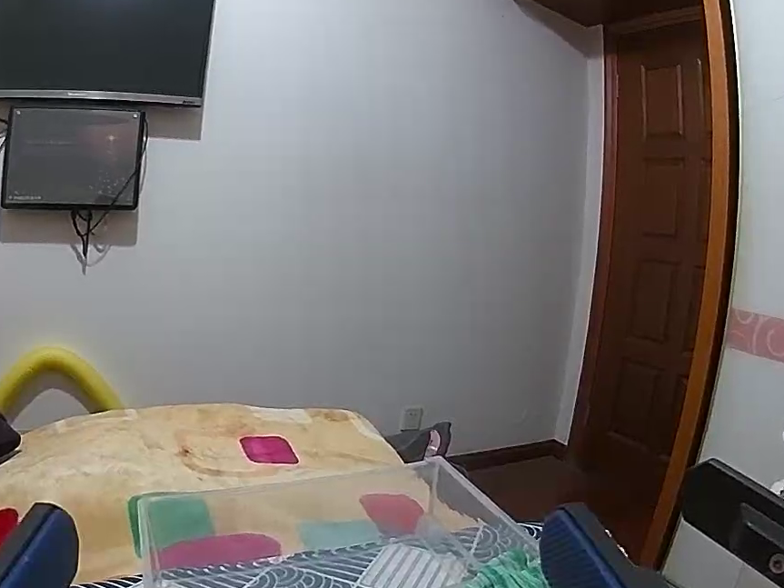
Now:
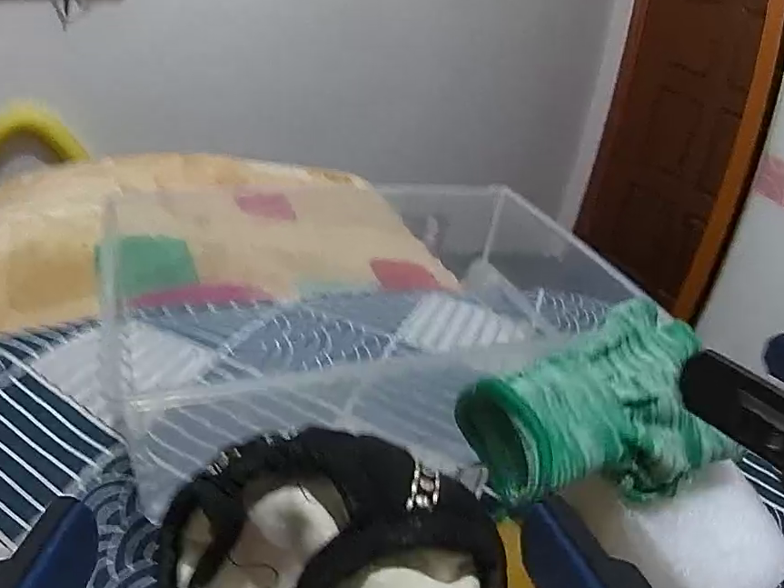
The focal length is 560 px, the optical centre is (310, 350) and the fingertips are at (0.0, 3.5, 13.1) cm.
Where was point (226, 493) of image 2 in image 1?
out of view
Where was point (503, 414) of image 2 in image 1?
out of view
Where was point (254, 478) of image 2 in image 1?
out of view
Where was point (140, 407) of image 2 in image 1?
out of view
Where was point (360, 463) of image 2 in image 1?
out of view
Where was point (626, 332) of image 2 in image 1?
[491, 580]
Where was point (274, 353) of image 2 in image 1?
out of view
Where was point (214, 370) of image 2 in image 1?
out of view
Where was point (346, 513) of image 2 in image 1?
out of view
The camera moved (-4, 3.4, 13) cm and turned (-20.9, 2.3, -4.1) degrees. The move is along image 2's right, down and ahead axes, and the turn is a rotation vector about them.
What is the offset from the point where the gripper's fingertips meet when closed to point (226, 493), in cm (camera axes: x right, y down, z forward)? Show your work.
Match in image 1: out of view, so can't triangulate
Estimated depth: about 13.5 cm
Right of the camera: about -2.1 cm
Down from the camera: about 3.6 cm
From the fingertips = (right, down, depth) - fingertips = (-2.1, 3.6, 13.5) - (0.0, 3.5, 13.1) = (-2.1, 0.1, 0.4) cm
Between the fingers? maybe
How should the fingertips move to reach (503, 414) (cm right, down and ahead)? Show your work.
Match in image 1: out of view, so can't triangulate
Estimated depth: about 17.3 cm
Right of the camera: about 6.3 cm
Down from the camera: about 2.1 cm
From the fingertips = (right, down, depth) - fingertips = (6.3, 2.1, 17.3) - (0.0, 3.5, 13.1) = (6.3, -1.4, 4.2) cm
Between the fingers? no
